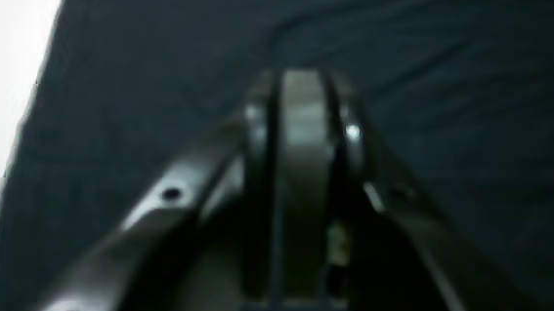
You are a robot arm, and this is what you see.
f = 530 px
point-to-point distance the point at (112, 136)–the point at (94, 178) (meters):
0.03
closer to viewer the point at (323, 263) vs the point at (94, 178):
point at (323, 263)
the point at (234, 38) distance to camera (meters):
0.39
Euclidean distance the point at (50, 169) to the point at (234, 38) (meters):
0.15
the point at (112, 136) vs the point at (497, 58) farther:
point at (497, 58)
